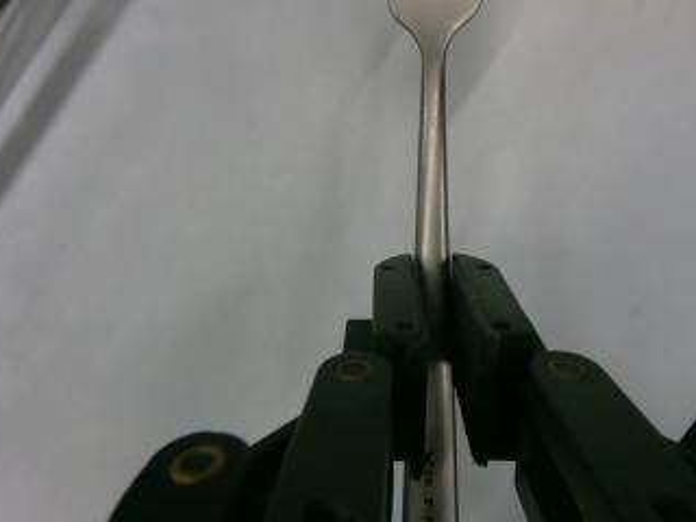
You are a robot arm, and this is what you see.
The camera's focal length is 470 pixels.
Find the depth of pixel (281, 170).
13.8 centimetres
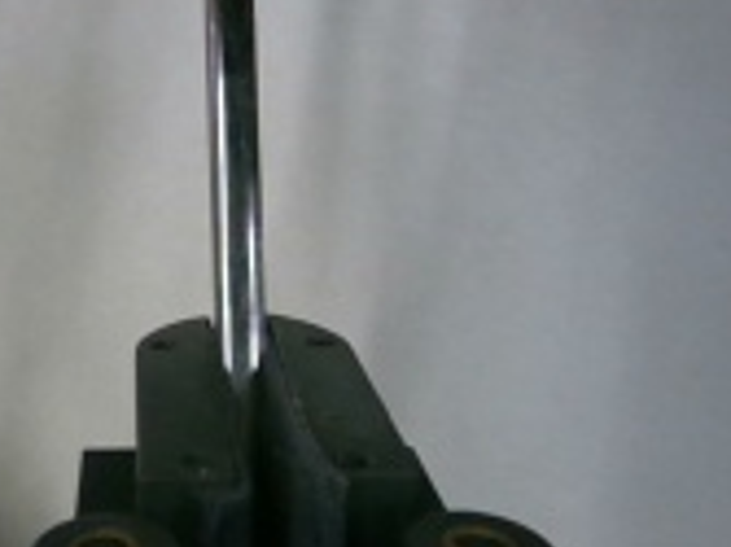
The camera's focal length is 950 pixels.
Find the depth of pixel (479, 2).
20.7 centimetres
